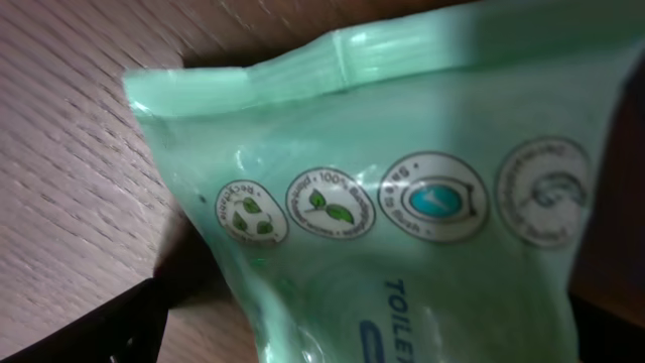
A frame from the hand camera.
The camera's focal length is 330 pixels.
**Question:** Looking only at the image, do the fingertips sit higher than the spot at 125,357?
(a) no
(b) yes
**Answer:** (b) yes

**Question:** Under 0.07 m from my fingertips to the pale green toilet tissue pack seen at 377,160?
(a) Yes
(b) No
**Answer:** (a) Yes

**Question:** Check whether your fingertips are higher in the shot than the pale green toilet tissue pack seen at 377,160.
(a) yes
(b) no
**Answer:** (b) no

